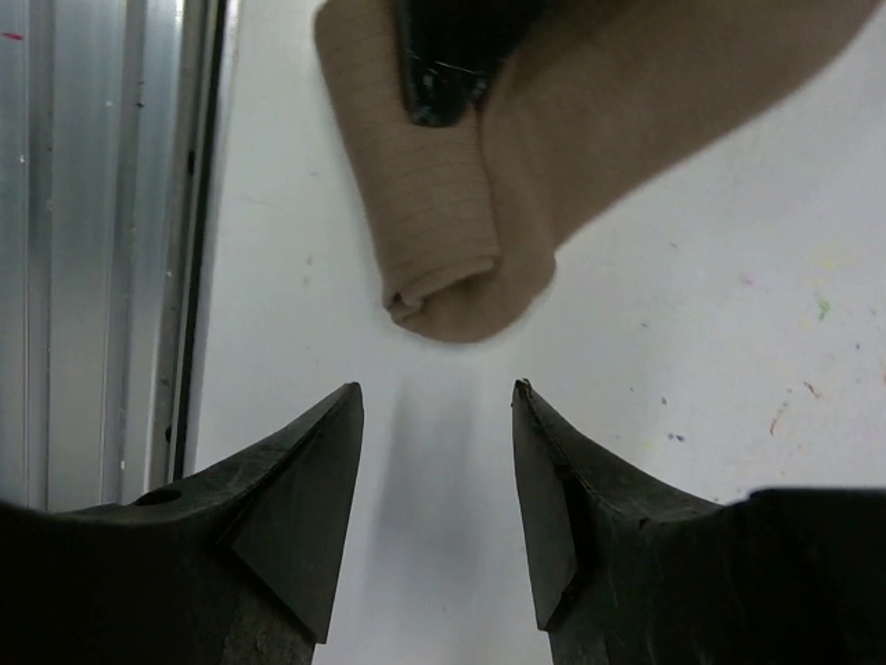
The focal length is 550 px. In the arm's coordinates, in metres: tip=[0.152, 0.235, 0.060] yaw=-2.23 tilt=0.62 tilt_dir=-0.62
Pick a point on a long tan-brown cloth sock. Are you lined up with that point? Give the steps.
Long tan-brown cloth sock: pixel (616, 89)
Where the gripper would land if lowered straight down: (445, 345)
Offset right in the image ≈ 0.056 m
Offset up in the image ≈ 0.085 m
Image right, in the arm's axes = (cos(yaw), sin(yaw)) = (cos(-2.23), sin(-2.23)) = (-0.612, -0.790)
Image up, in the arm's axes = (-sin(yaw), cos(yaw)) = (0.790, -0.612)
Move = offset right × image right + offset up × image up = 0.056 × (-0.612, -0.790) + 0.085 × (0.790, -0.612) = (0.033, -0.096) m
New position = tip + move = (0.152, 0.235) + (0.033, -0.096) = (0.185, 0.139) m
Distance to move = √(0.033² + (-0.096)²) = 0.102 m
Lined up (within 0.02 m)? 0.102 ≥ 0.02, so no
